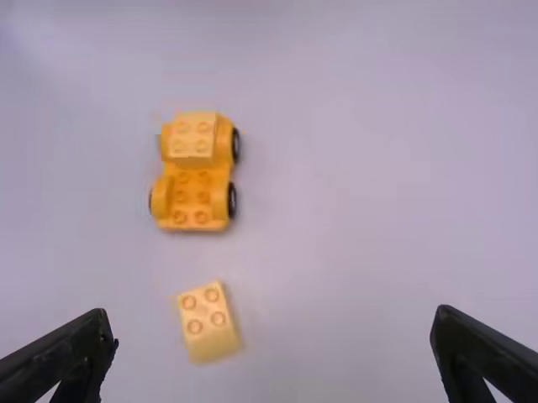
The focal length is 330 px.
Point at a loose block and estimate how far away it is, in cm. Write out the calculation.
Location: (208, 326)
Edges: (200, 287), (218, 360)
Span in pixels = √((218 - 200)² + (360 - 287)²) = 75 px
Physical span ≈ 5.1 cm
Distance from the camera = focal length × physical span / span in pixels = 330 × 5.1 / 75 = 22.4 cm
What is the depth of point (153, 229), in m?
0.260
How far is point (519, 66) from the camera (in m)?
0.302
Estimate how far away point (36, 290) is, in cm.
24.7
